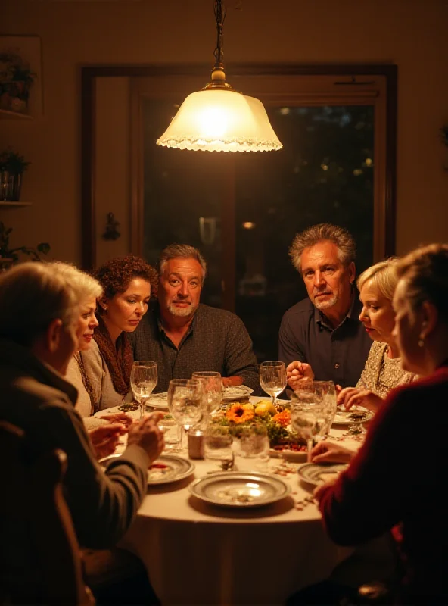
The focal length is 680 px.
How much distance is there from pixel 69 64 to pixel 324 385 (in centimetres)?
325

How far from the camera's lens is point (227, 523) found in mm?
1583

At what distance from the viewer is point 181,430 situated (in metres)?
2.20

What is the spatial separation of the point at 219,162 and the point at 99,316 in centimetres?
189

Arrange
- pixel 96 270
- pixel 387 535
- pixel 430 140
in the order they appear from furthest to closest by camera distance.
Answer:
pixel 430 140 → pixel 96 270 → pixel 387 535

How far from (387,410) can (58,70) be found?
3.79 m

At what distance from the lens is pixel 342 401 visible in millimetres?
2625

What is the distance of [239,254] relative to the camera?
480cm

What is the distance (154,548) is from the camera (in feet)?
5.46

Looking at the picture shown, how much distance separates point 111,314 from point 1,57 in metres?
2.25

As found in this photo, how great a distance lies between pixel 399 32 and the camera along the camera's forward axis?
4371mm

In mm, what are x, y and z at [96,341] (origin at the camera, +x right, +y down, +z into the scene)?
(-562, 168, 2992)

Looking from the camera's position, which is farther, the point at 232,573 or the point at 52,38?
the point at 52,38

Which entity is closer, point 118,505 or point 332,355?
point 118,505

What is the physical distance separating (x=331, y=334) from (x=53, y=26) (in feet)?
8.93

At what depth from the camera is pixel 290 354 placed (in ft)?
12.0

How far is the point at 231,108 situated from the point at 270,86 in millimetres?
2261

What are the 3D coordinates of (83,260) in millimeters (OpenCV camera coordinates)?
(-931, -283, 4500)

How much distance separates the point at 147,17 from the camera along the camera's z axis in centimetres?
442

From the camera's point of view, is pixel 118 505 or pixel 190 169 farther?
pixel 190 169

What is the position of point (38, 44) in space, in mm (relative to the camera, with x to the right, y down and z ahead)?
(-1204, -1682, 4418)

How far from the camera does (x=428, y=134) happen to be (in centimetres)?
441

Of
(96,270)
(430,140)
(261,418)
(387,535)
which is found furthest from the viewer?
(430,140)
